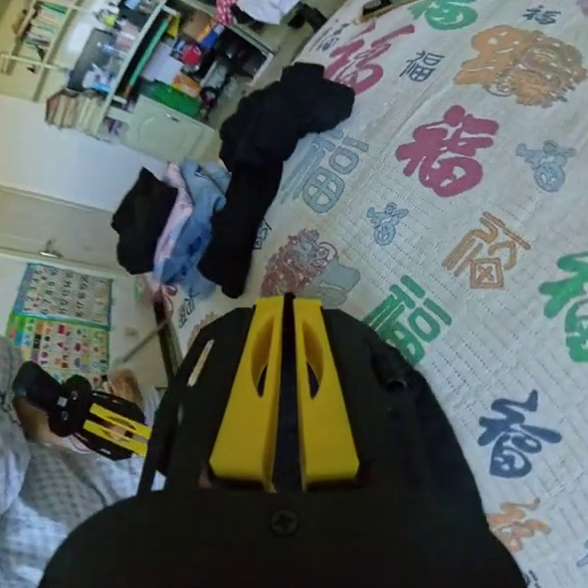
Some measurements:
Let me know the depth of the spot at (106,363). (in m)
1.67

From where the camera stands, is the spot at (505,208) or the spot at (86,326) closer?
spot at (505,208)

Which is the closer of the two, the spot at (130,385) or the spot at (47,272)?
spot at (130,385)

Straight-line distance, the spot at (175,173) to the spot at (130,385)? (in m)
1.07

